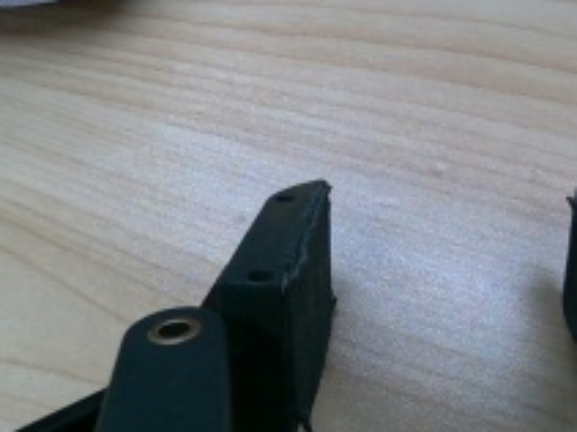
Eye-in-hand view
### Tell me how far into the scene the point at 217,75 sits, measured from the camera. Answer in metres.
0.142 m

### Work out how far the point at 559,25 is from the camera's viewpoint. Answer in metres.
0.135 m

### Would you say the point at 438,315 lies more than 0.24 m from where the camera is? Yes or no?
No

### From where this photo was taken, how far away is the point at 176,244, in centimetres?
12.1 cm

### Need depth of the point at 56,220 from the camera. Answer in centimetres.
12.8 cm

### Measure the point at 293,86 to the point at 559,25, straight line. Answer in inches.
2.6 in

